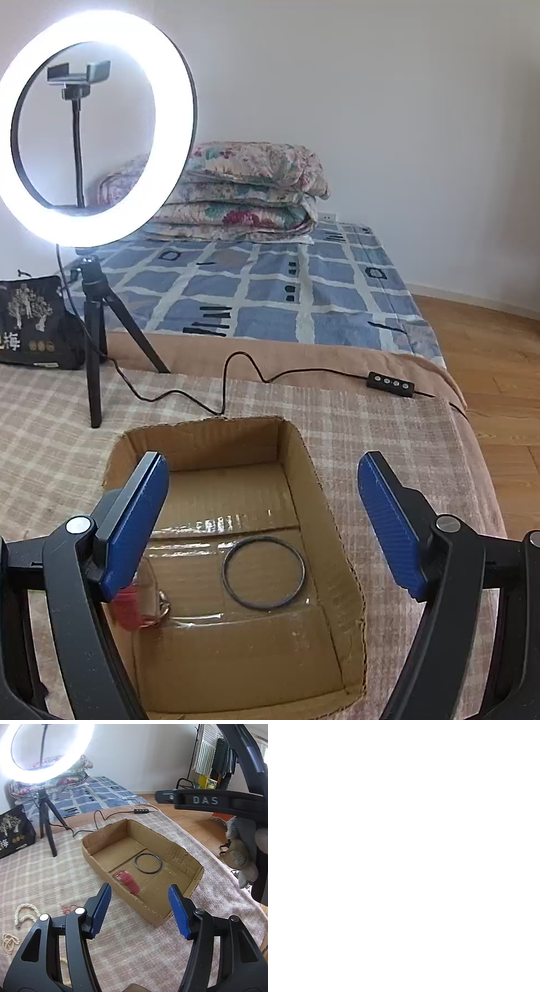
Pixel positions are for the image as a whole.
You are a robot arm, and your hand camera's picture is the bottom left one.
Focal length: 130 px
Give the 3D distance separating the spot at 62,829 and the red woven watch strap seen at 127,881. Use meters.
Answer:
0.349 m
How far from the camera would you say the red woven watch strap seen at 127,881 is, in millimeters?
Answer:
217 mm from the camera.
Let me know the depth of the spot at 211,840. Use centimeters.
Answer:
About 104.4 cm from the camera.
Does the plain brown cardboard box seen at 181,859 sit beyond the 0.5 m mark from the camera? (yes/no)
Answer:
No.
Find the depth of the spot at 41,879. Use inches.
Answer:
10.0 in.
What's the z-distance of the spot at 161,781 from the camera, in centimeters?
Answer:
Its depth is about 169.1 cm.
